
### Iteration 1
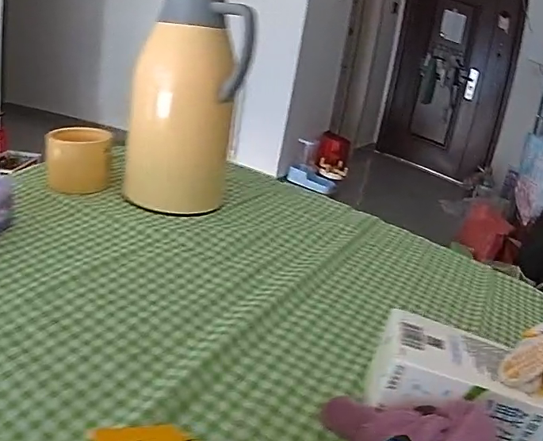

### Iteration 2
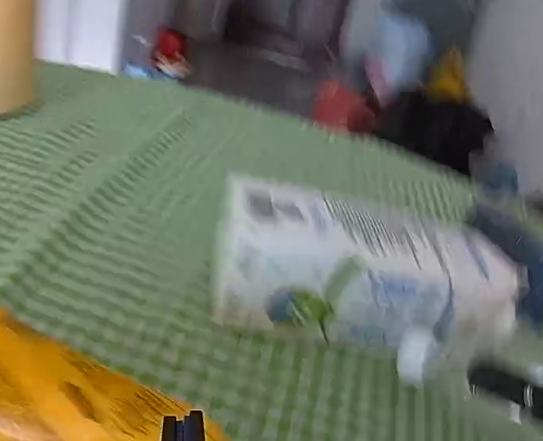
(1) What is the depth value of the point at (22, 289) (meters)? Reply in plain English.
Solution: The depth is 0.28 m.
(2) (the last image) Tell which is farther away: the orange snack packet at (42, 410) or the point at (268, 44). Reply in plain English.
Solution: The point at (268, 44) is the farther one.
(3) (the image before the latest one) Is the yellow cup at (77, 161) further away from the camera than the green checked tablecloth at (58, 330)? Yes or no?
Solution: Yes.
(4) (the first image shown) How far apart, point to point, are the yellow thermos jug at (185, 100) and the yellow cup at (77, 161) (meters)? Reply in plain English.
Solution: Roughly 0.18 m.
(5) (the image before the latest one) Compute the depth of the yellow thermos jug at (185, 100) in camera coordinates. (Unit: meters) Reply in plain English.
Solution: Maybe 0.58 m.
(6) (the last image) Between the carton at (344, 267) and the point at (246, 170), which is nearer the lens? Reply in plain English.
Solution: The carton at (344, 267) is nearer.
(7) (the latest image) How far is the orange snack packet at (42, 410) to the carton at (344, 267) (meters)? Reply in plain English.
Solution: It comes to 0.18 m.
